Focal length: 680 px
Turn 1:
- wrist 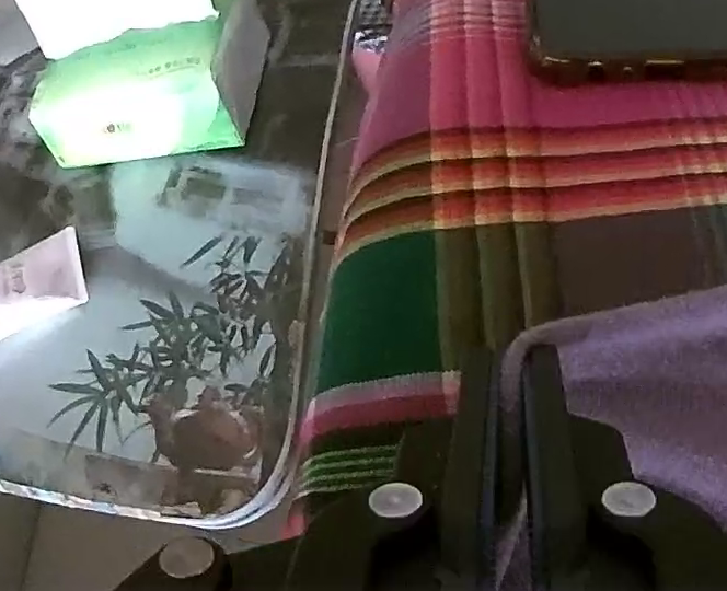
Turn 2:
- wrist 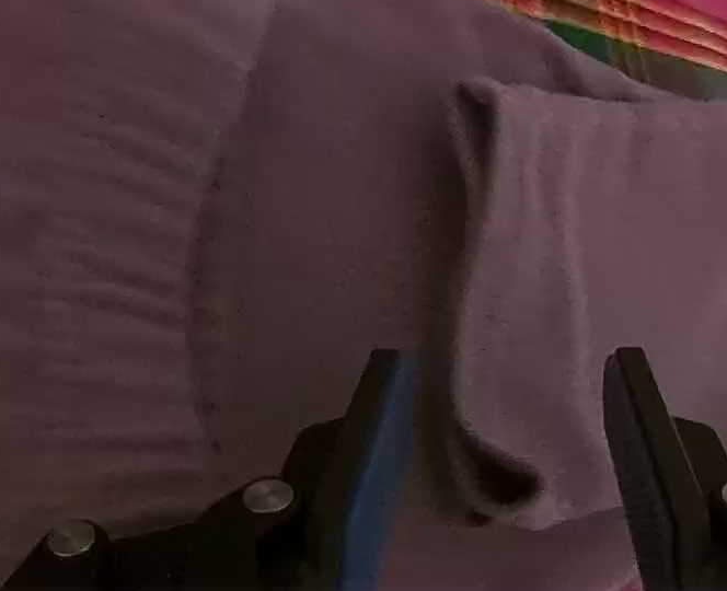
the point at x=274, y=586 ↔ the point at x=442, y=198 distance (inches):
5
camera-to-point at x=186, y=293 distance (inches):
5
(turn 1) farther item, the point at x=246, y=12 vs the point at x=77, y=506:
point at x=246, y=12
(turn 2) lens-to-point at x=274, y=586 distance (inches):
3
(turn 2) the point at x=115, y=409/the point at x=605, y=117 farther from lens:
point at x=605, y=117
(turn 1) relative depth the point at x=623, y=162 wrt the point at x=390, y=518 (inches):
3
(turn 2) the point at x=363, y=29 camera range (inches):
6
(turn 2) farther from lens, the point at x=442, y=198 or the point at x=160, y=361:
point at x=442, y=198
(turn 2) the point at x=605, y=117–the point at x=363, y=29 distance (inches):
3
